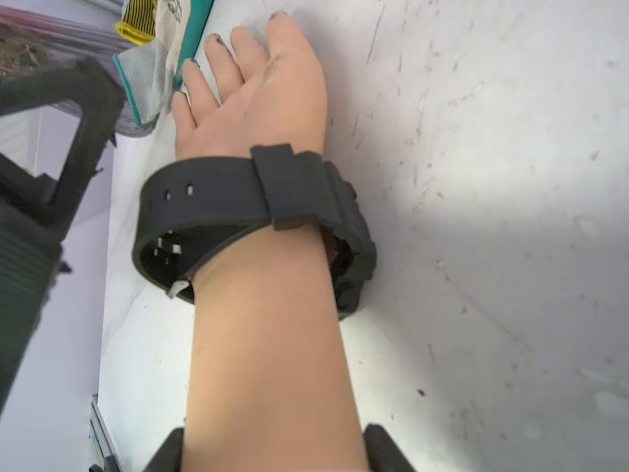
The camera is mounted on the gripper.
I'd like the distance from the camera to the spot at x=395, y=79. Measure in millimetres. 133
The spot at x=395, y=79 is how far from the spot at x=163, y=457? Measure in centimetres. 13.3
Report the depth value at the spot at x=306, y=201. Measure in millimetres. 98
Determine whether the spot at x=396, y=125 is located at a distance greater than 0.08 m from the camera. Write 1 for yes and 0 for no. 1
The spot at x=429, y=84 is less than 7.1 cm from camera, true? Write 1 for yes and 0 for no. 0
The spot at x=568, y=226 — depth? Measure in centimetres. 9.1
